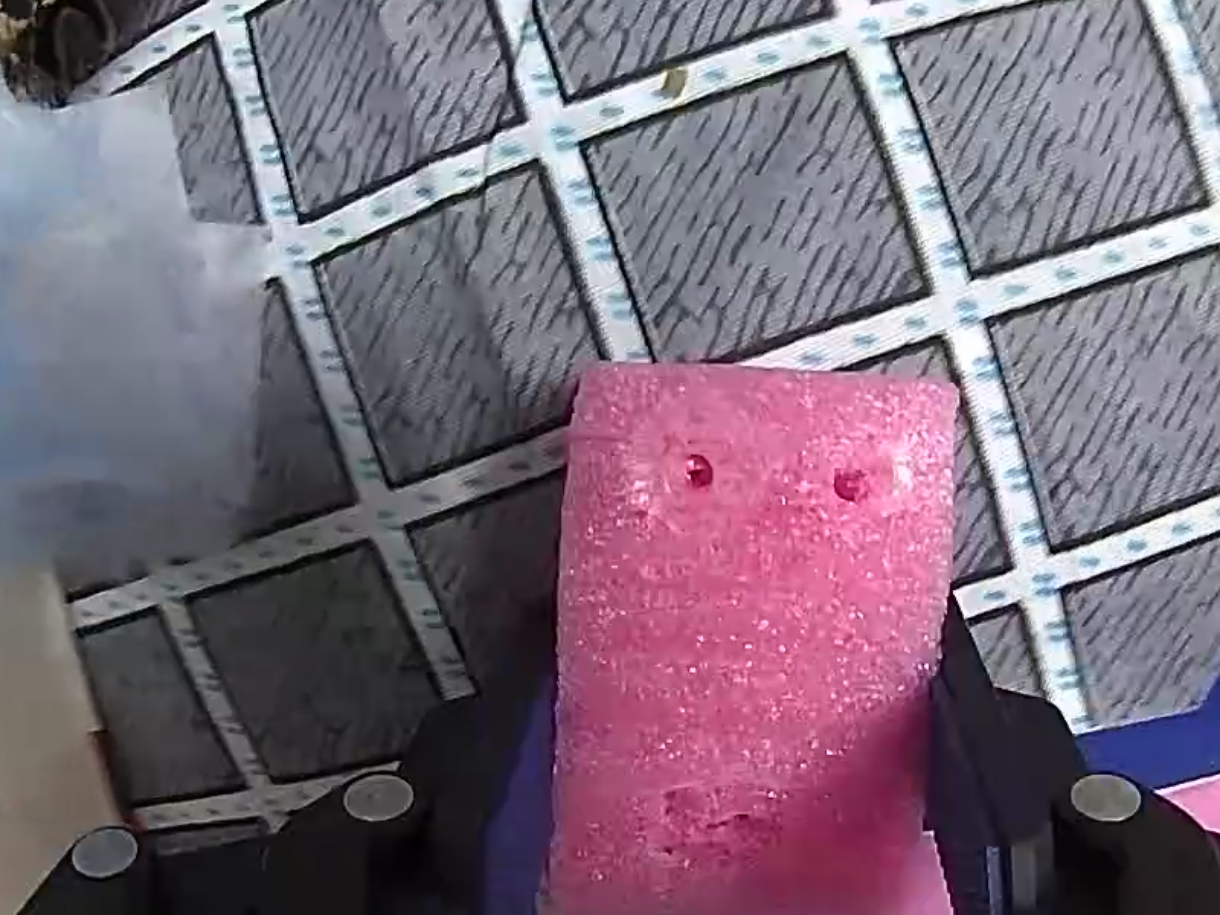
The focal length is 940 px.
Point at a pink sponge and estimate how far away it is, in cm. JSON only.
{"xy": [754, 575], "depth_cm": 10.0}
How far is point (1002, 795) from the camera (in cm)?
7.8
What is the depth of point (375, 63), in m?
0.115
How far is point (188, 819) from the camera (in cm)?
12.9
